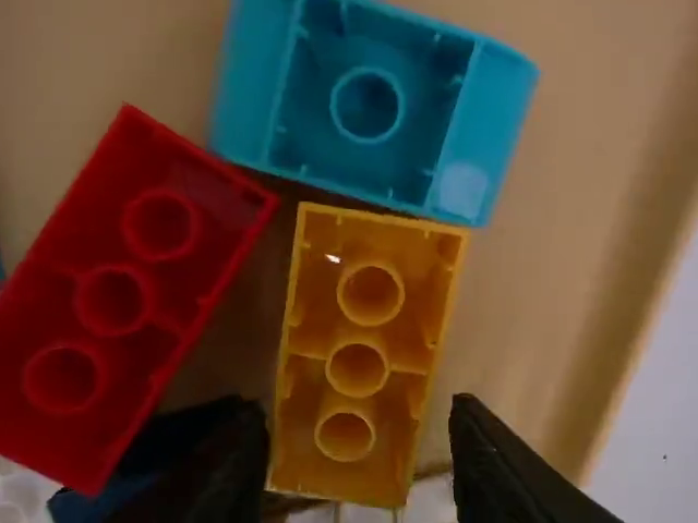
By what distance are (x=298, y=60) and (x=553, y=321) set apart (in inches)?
3.43

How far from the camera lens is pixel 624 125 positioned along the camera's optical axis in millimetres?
98

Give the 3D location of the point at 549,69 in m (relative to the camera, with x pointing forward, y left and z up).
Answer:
(0.096, -0.043, 0.045)

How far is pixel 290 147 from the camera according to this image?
82 millimetres

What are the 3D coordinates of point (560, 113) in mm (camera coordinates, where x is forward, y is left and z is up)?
(98, -47, 35)

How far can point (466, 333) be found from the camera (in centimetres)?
11.2

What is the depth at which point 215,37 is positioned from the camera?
0.316ft

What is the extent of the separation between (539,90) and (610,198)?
0.102ft

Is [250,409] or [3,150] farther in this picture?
[3,150]

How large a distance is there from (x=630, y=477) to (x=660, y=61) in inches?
4.47

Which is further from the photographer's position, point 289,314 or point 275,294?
point 275,294

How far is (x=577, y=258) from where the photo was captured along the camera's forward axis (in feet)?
0.35

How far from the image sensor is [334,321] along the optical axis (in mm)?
92

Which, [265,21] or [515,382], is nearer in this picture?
[265,21]

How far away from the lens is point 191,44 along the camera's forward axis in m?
0.10

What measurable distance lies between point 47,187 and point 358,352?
8.9 cm

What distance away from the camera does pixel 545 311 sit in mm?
110
